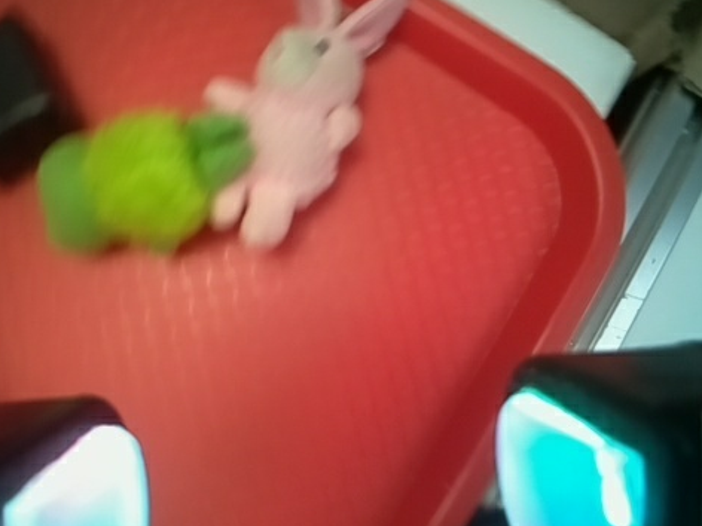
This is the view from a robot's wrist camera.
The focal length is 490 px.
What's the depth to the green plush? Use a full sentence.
The range from the camera to the green plush is 14.3 cm.

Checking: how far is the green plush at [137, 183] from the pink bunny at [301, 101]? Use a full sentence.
Between the green plush and the pink bunny, the distance is 5.6 cm.

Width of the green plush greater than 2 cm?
yes

